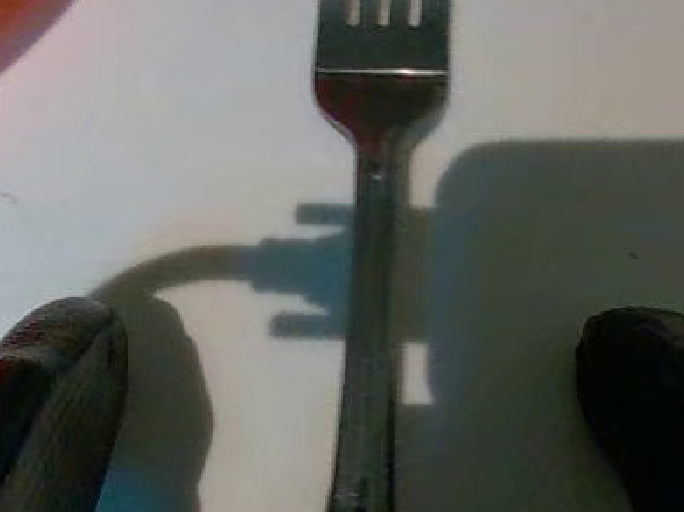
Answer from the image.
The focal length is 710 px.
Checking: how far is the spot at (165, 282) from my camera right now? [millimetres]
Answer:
The depth is 116 mm.
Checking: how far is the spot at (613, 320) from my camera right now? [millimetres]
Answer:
The depth is 99 mm.
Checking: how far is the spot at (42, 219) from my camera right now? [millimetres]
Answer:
The depth is 122 mm.
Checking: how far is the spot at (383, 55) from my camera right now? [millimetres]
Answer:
The depth is 137 mm.
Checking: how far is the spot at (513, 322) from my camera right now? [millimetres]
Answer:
The depth is 114 mm.
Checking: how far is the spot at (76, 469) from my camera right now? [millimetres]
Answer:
The depth is 77 mm.
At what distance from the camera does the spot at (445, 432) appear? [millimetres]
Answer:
Approximately 105 mm.
